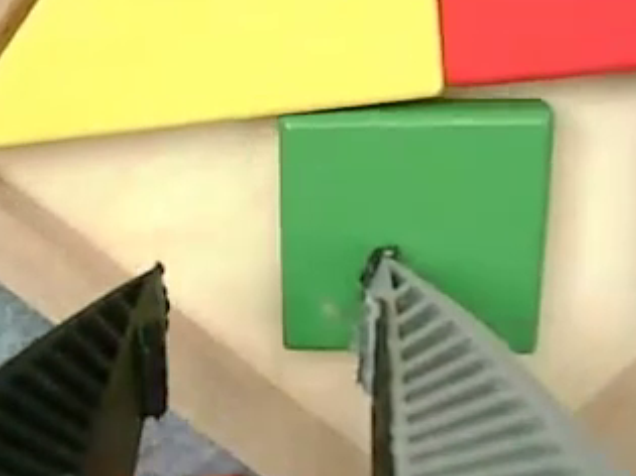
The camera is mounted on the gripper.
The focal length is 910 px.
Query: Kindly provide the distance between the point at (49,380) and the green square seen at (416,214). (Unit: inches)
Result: 2 in or so.
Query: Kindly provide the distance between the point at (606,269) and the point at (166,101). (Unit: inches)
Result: 3 in or so.
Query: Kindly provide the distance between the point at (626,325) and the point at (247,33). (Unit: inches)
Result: 3 in or so.
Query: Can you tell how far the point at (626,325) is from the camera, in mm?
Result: The depth is 142 mm.
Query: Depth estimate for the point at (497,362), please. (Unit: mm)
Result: 105 mm or so.
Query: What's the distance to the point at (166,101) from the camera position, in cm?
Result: About 12 cm.
